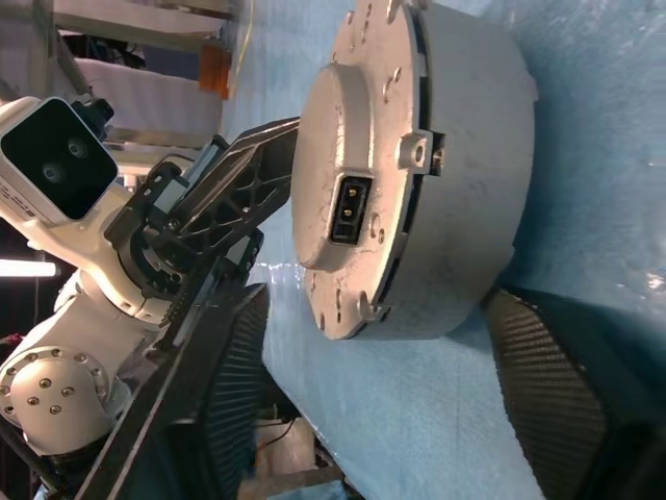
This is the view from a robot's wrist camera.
- the small black socket observed depth: 10 centimetres
